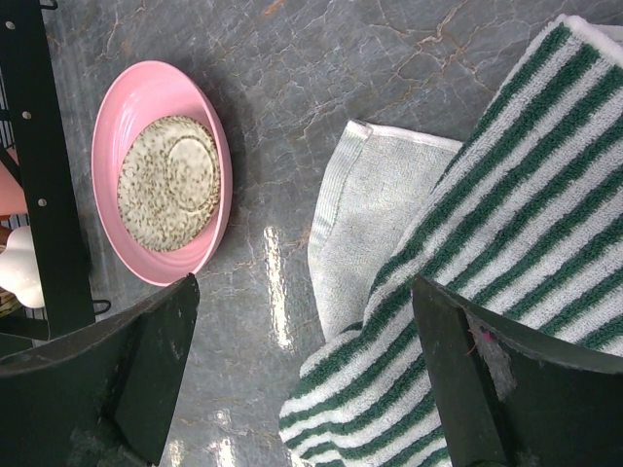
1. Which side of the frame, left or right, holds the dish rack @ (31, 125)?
left
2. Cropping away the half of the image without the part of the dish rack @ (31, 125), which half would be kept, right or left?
left
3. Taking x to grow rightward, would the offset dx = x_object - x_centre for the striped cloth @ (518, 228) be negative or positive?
positive
